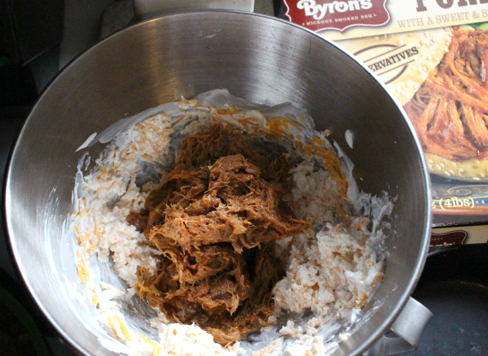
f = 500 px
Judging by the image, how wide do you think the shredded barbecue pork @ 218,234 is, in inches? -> 4.3
